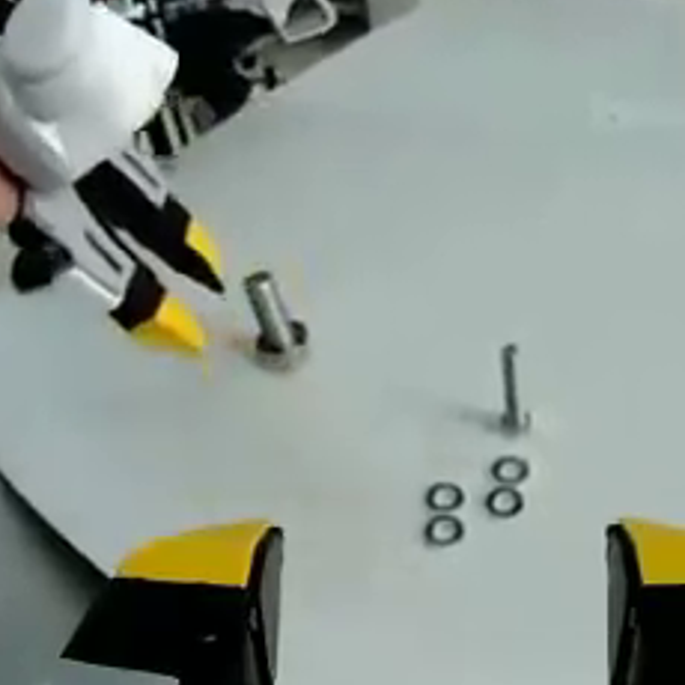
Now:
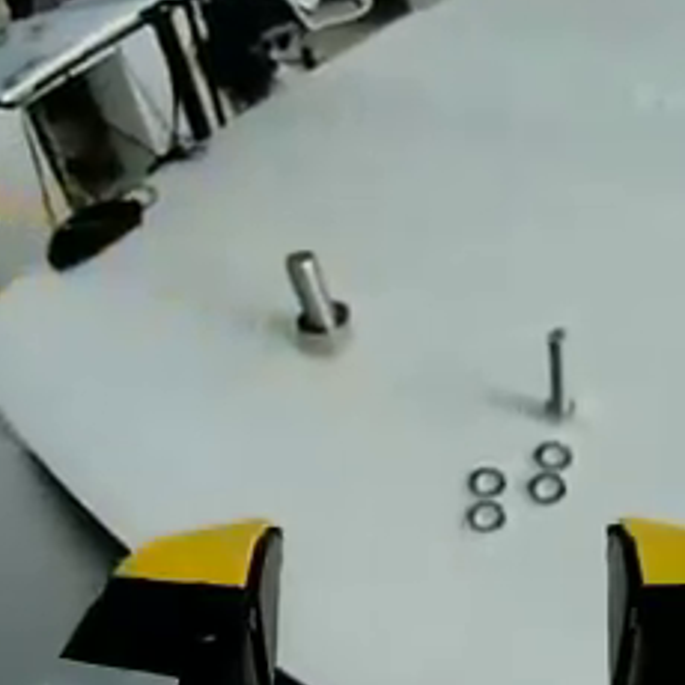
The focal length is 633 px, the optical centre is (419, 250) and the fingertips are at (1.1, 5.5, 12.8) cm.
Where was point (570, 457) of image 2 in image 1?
[527, 470]
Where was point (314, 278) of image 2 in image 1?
[272, 298]
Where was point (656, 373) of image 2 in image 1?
[612, 385]
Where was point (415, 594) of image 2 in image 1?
[377, 608]
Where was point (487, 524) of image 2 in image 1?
[445, 538]
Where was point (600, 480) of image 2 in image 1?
[561, 493]
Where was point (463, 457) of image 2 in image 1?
[420, 472]
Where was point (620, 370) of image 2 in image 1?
[577, 382]
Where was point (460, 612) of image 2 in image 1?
[421, 625]
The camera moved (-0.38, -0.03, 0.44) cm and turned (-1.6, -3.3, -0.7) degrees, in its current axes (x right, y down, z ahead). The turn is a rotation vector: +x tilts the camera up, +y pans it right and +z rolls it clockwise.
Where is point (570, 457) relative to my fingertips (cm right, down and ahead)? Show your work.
Match in image 1: (527, 470)
Lens distortion: too large to triangulate
Depth by eye ≈ 29.7 cm
Right of the camera ≈ 7.5 cm
Down from the camera ≈ 10.3 cm
From the fingertips = (right, down, depth) − fingertips = (7.5, 10.3, 29.7) − (1.1, 5.5, 12.8) = (6.4, 4.8, 16.9) cm
Between the fingers? no
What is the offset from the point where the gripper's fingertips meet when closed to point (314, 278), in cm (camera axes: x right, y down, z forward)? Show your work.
Match in image 1: (272, 298)
Lens distortion: small
Corrected for the turn = (272, 298) rotated by (1.6, 3.3, 0.7) degrees = (310, 278)
Disparity in x = 310 − 314 = -4 px, too small to triangulate
Depth by eye ≈ 36.7 cm
Right of the camera = (x − centre x) × depth ÷ focal length = (314 − 419) × 36.7 ÷ 633 = -6.1 cm
Down from the camera = (y − centre y) × depth ÷ focal length = (278 − 250) × 36.7 ÷ 633 = 1.6 cm
From the fingertips = (right, down, depth) − fingertips = (-6.1, 1.6, 36.7) − (1.1, 5.5, 12.8) = (-7.2, -3.9, 23.9) cm
Between the fingers? no
